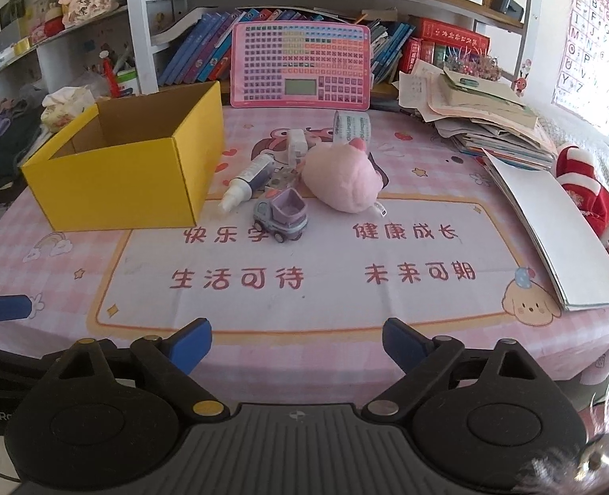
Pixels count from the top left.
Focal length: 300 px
Q1. State how much farther from the camera the point at (402, 8) is than the point at (221, 308). [inches]
A1. 14.5

Q2. Now find how far the point at (509, 318) is from the point at (336, 327). [inches]
A2. 7.7

Q3. Please tell me the depth of the point at (312, 17) as seen from the camera. [inches]
A3. 21.8

Q4. which is deeper the point at (71, 336) or the point at (509, 318)
A4. point at (509, 318)

Q5. Given 4 inches, is the point at (336, 327) nearer the camera than that? Return a boolean.
A5. False

Q6. Please tell me the depth of the point at (497, 316) as seen from the camera. [inches]
A6. 10.5

Q7. What's the length of the vector from the point at (402, 8) to the point at (312, 17), in inches?
A7. 12.9

